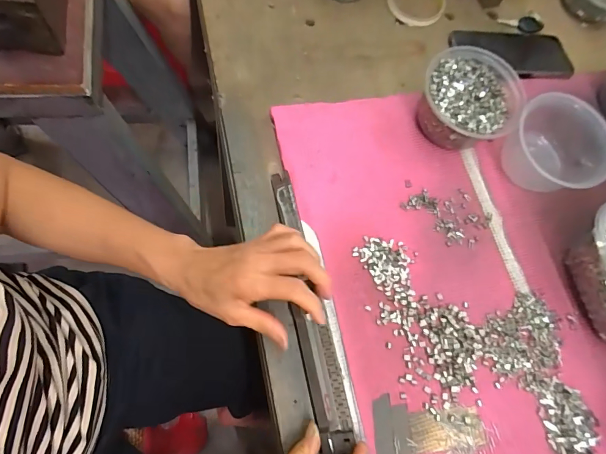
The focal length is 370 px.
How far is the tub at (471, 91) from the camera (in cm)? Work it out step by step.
Opposite edges: (419, 100), (525, 100)
Real size ≈ 12.5 cm
Apparent size = 525 - 419 = 106 px
Distance = focal length × real size / apparent size = 370 × 12.5 / 106 = 43.6 cm
